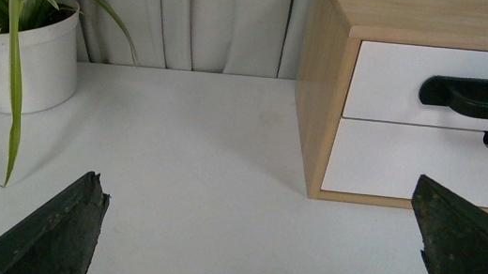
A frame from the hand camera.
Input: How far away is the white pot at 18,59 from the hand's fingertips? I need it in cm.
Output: 39.0 cm
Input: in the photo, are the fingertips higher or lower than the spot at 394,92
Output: lower
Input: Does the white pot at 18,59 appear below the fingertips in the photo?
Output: no
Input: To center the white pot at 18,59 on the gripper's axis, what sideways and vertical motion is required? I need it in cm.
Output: left: 23.0 cm, down: 8.2 cm
